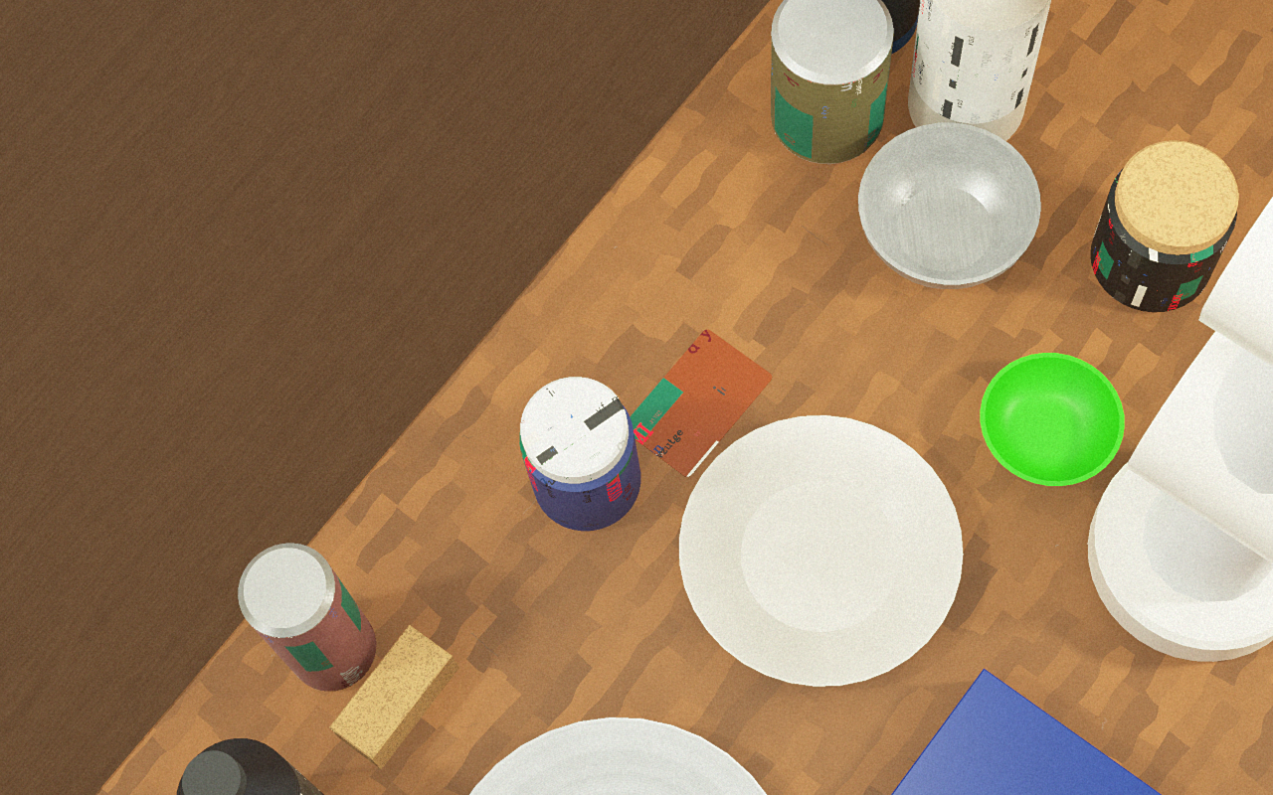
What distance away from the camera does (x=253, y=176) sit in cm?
229.5

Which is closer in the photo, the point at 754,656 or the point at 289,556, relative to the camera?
the point at 289,556

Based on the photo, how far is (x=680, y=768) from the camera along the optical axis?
3.812ft

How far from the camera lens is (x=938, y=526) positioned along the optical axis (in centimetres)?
120.5

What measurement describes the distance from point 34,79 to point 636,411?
53.51 inches

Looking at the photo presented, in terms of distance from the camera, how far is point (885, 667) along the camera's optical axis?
3.842 feet

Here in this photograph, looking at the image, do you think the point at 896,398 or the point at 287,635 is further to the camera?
the point at 896,398

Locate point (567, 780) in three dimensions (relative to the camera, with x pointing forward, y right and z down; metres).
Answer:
(1.167, -0.040, 0.221)

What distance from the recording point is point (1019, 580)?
1.21m

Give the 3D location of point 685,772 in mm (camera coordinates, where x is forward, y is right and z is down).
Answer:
(1161, 28, 216)

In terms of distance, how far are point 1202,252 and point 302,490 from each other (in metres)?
1.20

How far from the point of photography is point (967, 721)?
1147 mm

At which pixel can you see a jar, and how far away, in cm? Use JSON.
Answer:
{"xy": [1165, 226], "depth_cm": 118.0}

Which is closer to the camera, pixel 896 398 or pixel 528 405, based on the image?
pixel 528 405

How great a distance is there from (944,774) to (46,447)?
133.7 cm

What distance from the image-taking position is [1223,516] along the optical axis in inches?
39.70

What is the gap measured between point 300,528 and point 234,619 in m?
0.12

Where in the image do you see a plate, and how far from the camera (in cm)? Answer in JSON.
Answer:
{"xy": [820, 551], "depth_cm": 121.6}

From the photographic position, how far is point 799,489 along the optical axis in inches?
48.45
